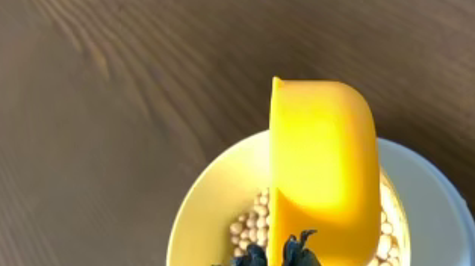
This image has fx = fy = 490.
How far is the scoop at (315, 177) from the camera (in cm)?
13.5
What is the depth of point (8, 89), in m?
0.514
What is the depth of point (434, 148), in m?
0.295
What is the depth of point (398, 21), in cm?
34.4
